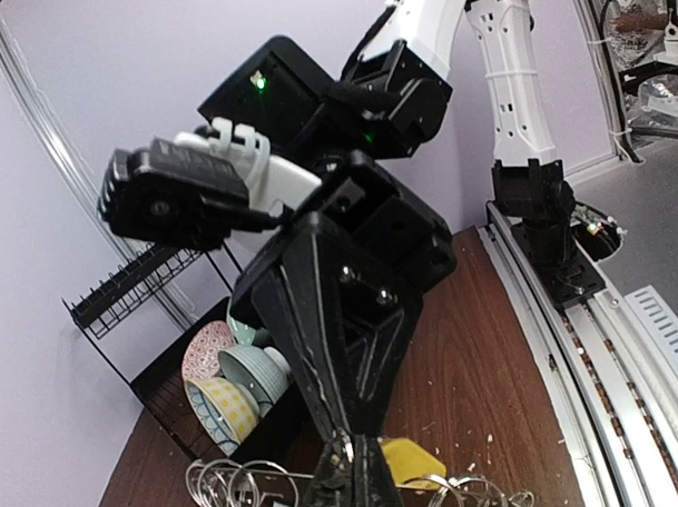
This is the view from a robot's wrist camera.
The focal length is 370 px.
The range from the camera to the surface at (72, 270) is 62.9 centimetres.
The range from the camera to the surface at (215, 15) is 52.1 centimetres.
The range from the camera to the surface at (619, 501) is 18.9 centimetres.
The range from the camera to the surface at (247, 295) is 16.8 centimetres.
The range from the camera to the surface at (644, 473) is 19.1 centimetres.
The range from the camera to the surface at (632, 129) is 54.3 centimetres.
